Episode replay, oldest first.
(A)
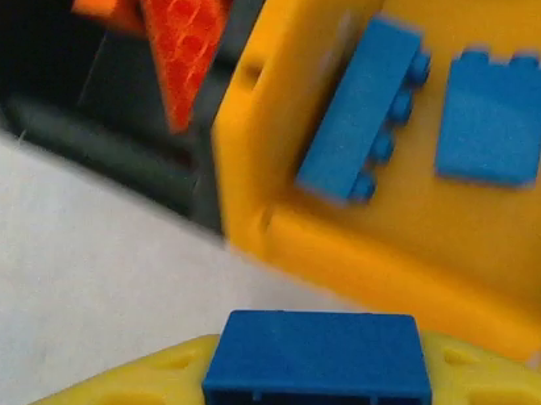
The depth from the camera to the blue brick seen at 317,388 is 0.068 m.
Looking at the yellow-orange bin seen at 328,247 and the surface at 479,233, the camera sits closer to the yellow-orange bin seen at 328,247.
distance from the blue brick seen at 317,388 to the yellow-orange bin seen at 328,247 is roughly 0.097 m
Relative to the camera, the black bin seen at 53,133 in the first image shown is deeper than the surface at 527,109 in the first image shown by 0.056 m.
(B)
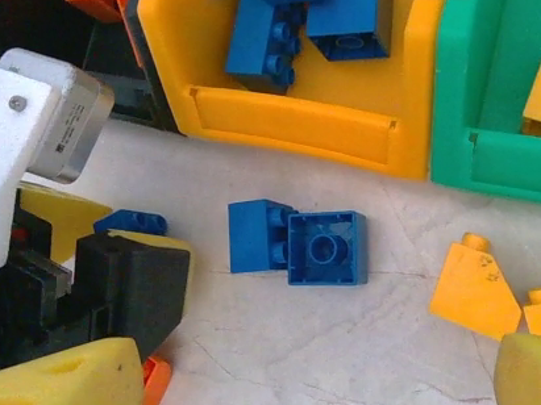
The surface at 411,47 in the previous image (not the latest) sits 0.167 m from the camera.
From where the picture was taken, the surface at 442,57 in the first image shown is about 0.194 m away.
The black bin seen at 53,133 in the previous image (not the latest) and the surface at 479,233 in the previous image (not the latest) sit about 0.171 m from each other.
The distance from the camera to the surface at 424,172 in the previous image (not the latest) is 0.196 m.
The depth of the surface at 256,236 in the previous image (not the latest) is 0.172 m.
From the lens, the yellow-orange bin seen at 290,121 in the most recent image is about 0.215 m away.
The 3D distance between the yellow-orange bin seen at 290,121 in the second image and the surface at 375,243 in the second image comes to 0.071 m.
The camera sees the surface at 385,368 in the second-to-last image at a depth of 0.070 m.
